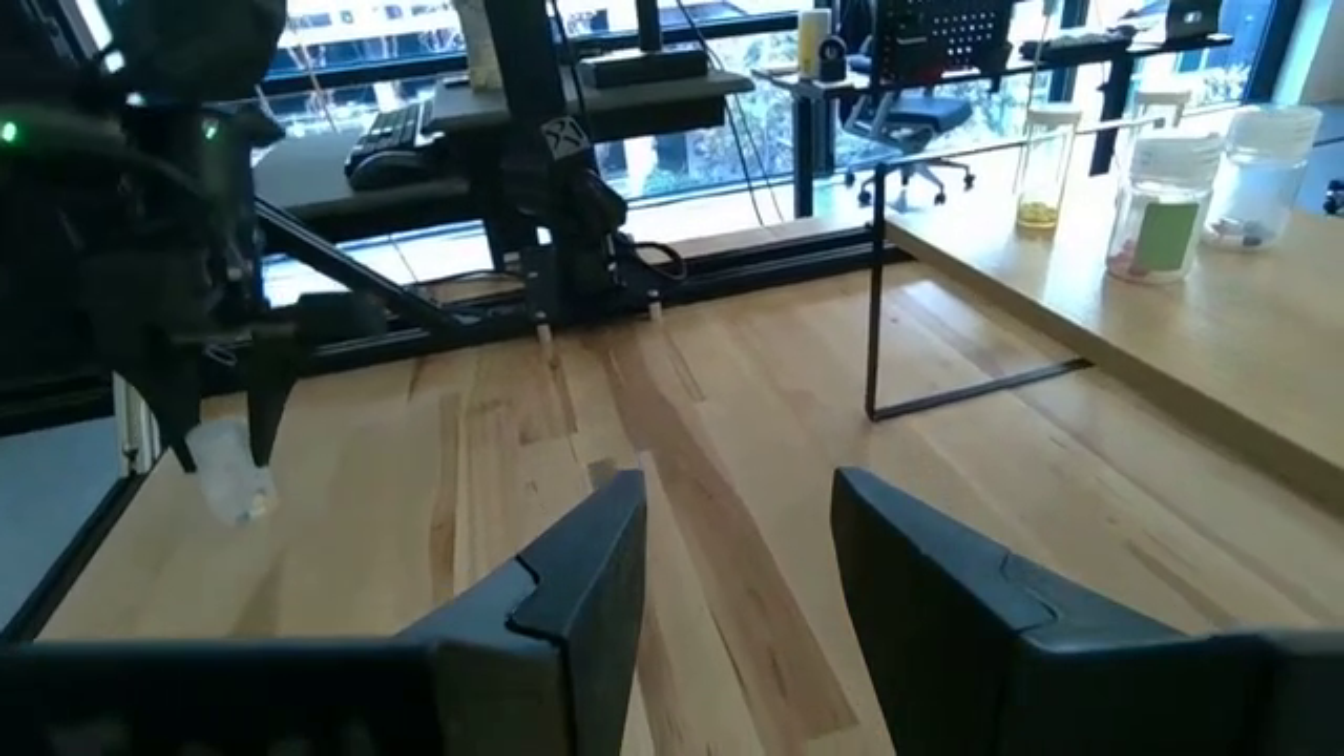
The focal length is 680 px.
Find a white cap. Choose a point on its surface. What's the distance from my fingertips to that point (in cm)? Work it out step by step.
Where the fingertips would meet: at (751, 493), depth ~ 10.9 cm
White cap: at (1179, 154), depth ~ 28.0 cm
Ahead = object depth - fingertip depth = 28.0 - 10.9 = 17.1 cm
Right of the fingertips ~ 19.5 cm
Down from the fingertips ~ -11.1 cm
Total distance = sqrt(ahead**2 + right**2 + down**2) = sqrt(17.1**2 + 19.5**2 + (-11.1)**2) = 28.2 cm
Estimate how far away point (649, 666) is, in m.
0.33
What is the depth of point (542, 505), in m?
0.43
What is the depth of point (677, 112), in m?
0.99
